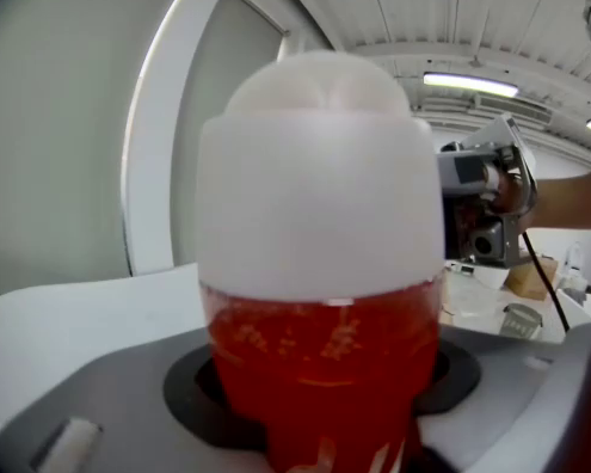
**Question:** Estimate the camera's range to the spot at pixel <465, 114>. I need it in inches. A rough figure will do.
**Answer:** 64 in

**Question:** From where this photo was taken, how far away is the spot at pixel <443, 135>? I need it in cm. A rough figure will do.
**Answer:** 216 cm

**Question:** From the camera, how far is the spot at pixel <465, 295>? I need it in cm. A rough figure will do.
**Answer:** 148 cm

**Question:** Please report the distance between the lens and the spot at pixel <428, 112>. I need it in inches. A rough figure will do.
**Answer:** 82 in

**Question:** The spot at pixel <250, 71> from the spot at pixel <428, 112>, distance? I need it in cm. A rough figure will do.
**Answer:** 279 cm

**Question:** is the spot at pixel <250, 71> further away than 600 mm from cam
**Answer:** Yes

